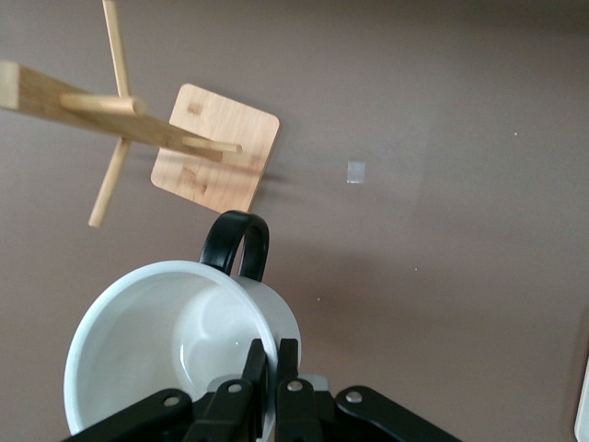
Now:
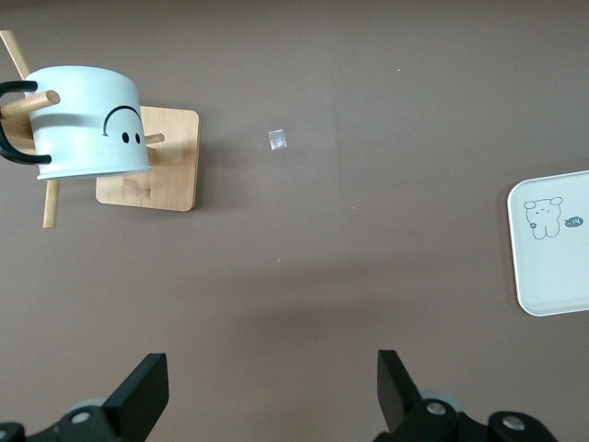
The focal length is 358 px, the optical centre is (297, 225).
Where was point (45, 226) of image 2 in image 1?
[91, 224]
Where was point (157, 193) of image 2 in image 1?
[213, 193]
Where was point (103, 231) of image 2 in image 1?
[147, 213]
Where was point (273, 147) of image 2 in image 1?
[349, 179]
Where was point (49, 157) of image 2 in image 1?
moved
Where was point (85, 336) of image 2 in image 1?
hidden
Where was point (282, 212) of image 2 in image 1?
[337, 250]
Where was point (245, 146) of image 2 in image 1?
[319, 169]
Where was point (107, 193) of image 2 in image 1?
[162, 177]
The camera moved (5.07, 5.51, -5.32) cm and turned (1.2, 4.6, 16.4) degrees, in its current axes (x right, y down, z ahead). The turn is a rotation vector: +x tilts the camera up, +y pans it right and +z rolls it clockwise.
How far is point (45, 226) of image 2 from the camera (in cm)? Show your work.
Same point in image 1: (91, 224)
Lens distortion: small
Without the rotation = (91, 224) rotated by (-1.2, -4.6, -16.4) degrees = (61, 297)
Parallax in y = 297 - 226 = 71 px
Pixels from centre = 297 - 225 = 72 px
Depth = (focal length * move down - pixels from centre * move ahead) / parallax = (358 * 5.51 - 72 * (-5.32)) / 71 = (1972.58 - (-383.04)) / 71 = 2355.62 / 71 = 33.2 cm
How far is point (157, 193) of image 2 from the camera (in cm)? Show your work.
Same point in image 1: (213, 193)
Lens distortion: small
Without the rotation = (213, 193) rotated by (-1.2, -4.6, -16.4) degrees = (178, 229)
Parallax in y = 229 - 193 = 36 px
Pixels from centre = 229 - 225 = 4 px
Depth = (focal length * move down - pixels from centre * move ahead) / parallax = (358 * 5.51 - 4 * (-5.32)) / 36 = (1972.58 - (-21.28)) / 36 = 1993.86 / 36 = 55.4 cm
